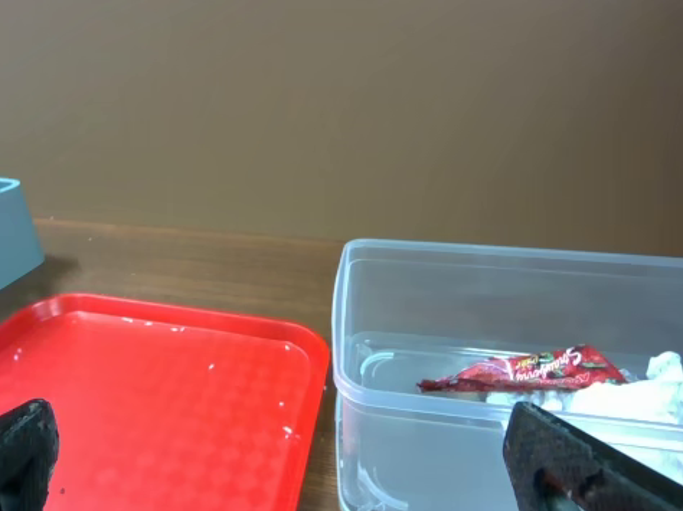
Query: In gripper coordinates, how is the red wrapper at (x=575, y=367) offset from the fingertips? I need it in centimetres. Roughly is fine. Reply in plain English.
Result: Move the gripper 22 cm to the right, 15 cm down and 21 cm forward.
